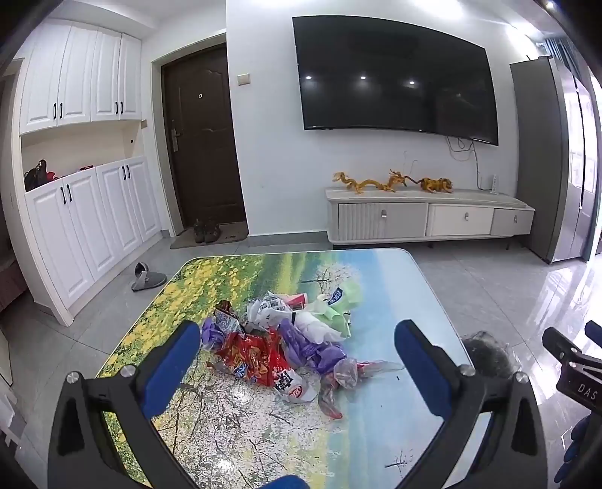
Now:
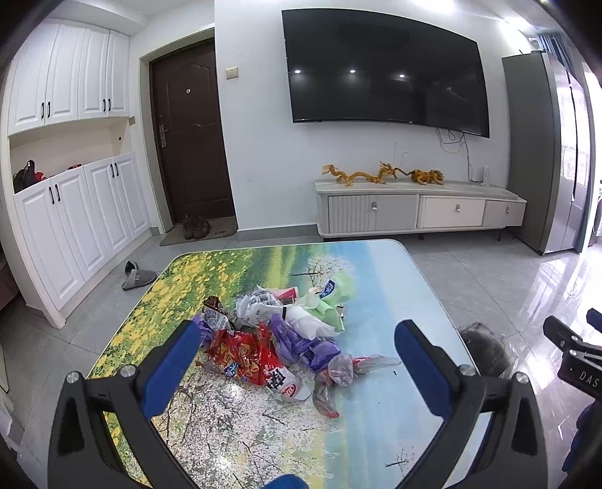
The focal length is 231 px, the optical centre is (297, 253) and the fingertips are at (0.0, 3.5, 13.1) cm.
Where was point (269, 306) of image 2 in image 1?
[279, 311]
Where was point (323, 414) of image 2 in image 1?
[327, 415]
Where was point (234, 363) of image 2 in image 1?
[243, 365]
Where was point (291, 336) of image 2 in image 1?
[299, 340]
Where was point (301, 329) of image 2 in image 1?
[309, 334]
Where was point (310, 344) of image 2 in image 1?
[318, 348]
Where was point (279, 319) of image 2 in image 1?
[289, 324]
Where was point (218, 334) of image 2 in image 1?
[230, 337]
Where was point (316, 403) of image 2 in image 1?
[321, 405]
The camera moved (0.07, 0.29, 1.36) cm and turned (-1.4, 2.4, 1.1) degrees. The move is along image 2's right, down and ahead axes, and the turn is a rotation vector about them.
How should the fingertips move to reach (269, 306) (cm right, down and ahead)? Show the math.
In image 1: (279, 311)
Lens distortion: small
Without the rotation = (279, 311) rotated by (1.4, -2.4, -1.1) degrees = (270, 306)
Disparity in x = 270 - 269 = 1 px, too small to triangulate
Depth ~ 30.4 cm
Right of the camera ~ -3.8 cm
Down from the camera ~ 7.1 cm
From the fingertips = (right, down, depth) - fingertips = (-3.8, 7.1, 30.4) - (0.0, 3.5, 13.1) = (-3.8, 3.6, 17.3) cm
Between the fingers? no
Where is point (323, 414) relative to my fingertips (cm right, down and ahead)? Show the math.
In image 1: (327, 415)
Lens distortion: too large to triangulate
Depth ~ 19.6 cm
Right of the camera ~ 2.6 cm
Down from the camera ~ 16.6 cm
From the fingertips = (right, down, depth) - fingertips = (2.6, 16.6, 19.6) - (0.0, 3.5, 13.1) = (2.6, 13.1, 6.5) cm
Between the fingers? no
